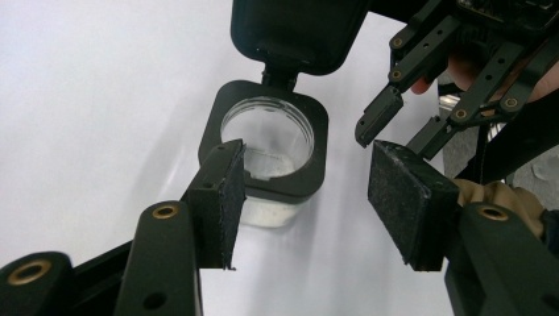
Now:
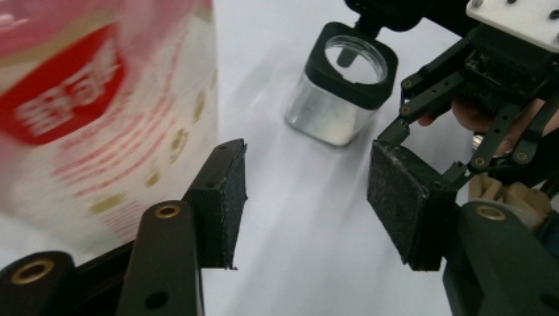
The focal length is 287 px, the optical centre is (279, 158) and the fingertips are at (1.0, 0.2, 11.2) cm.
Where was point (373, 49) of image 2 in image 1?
[292, 107]
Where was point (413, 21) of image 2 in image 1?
[341, 54]
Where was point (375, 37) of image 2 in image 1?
[292, 89]
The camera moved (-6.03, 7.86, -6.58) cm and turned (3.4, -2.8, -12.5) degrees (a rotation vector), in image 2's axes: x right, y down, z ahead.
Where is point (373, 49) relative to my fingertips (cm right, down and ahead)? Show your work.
Same point in image 1: (292, 107)
Lens distortion: small
With the camera's turn undone = (292, 107) rotated by (-3.4, 2.8, 12.5) degrees = (315, 130)
Shift in y = 130 − 49 = 81 px
Pixels from centre = 130 − 158 = -28 px
Depth = (focal length × move down − pixels from centre × move ahead) / shift = (287 × 7.86 − (-28) × (-6.58)) / 81 = (2255.82 − 184.24) / 81 = 2071.58 / 81 = 25.6 cm
Right of the camera = (x − centre x) × depth / focal length = (373 − 279) × 25.6 / 287 = 8.4 cm
Down from the camera = (y − centre y) × depth / focal length = (49 − 158) × 25.6 / 287 = -9.7 cm
Offset = (right, down, depth) − fingertips = (8.4, -9.7, 25.6) − (1.0, 0.2, 11.2) = (7.4, -9.9, 14.4) cm
If I closed now, would that point be between the fingertips? no
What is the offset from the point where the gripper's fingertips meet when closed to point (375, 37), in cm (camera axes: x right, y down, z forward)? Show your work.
Same point in image 1: (292, 89)
Lens distortion: small
With the camera's turn undone = (292, 89) rotated by (-3.4, 2.8, 12.5) degrees = (318, 112)
Shift in y = 112 − 37 = 75 px
Pixels from centre = 112 − 158 = -46 px
Depth = (focal length × move down − pixels from centre × move ahead) / shift = (287 × 7.86 − (-46) × (-6.58)) / 75 = (2255.82 − 302.68) / 75 = 1953.14 / 75 = 26.0 cm
Right of the camera = (x − centre x) × depth / focal length = (375 − 279) × 26.0 / 287 = 8.7 cm
Down from the camera = (y − centre y) × depth / focal length = (37 − 158) × 26.0 / 287 = -11.0 cm
Offset = (right, down, depth) − fingertips = (8.7, -11.0, 26.0) − (1.0, 0.2, 11.2) = (7.7, -11.2, 14.8) cm
If I closed now, would that point be between the fingertips? no
